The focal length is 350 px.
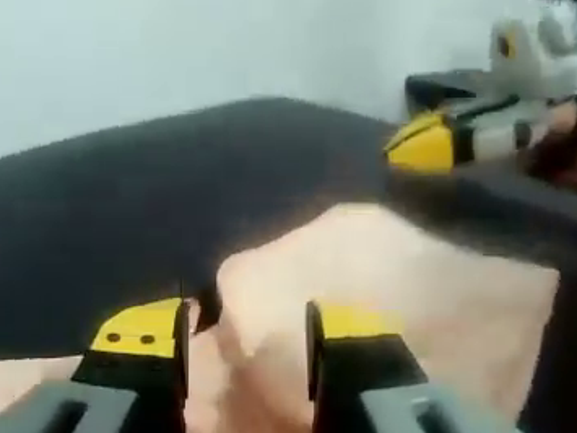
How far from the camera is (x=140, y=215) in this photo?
0.283 meters

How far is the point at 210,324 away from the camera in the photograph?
0.628ft

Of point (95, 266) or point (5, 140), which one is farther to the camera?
point (5, 140)

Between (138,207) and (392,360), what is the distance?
0.271 m

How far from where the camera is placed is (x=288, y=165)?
15.43 inches

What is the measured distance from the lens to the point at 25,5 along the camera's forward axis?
288mm

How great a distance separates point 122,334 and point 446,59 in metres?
1.607

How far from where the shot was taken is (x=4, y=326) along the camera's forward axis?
155 mm

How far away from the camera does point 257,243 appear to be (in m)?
0.267

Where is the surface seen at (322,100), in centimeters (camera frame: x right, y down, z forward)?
(9.0, -29.1, 83.6)

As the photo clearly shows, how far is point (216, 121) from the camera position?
1.711 ft

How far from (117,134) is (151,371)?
0.456 metres

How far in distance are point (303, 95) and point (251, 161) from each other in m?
0.448

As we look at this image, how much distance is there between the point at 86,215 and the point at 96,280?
0.090 metres

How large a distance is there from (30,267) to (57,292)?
0.040m

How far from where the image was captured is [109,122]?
471 mm

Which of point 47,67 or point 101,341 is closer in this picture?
point 101,341

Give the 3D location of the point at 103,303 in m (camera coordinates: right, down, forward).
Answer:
(-0.116, 0.061, 0.194)

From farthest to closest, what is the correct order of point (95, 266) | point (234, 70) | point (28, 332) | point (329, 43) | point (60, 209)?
1. point (329, 43)
2. point (234, 70)
3. point (60, 209)
4. point (95, 266)
5. point (28, 332)

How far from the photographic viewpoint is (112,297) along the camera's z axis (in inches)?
7.90

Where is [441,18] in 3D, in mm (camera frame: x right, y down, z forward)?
(658, -772, 1148)

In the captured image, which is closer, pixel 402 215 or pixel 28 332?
pixel 28 332

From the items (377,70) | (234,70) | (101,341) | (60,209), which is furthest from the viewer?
(377,70)
